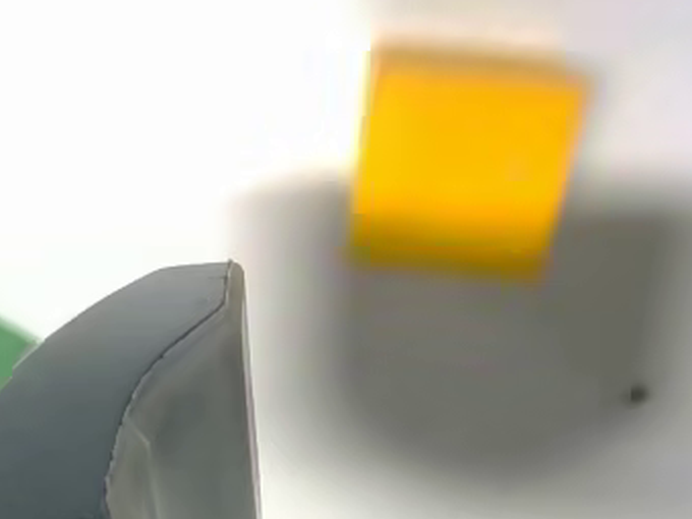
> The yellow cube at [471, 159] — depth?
0.163 m.
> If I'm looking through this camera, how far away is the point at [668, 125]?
0.198 m.
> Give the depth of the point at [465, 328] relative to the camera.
0.221 m.
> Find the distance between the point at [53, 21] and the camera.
0.190 m.
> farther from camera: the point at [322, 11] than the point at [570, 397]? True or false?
False.
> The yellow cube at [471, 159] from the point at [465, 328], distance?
0.070 m.
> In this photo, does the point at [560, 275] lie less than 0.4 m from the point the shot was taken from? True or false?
True.
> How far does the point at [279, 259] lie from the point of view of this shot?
0.214 m.
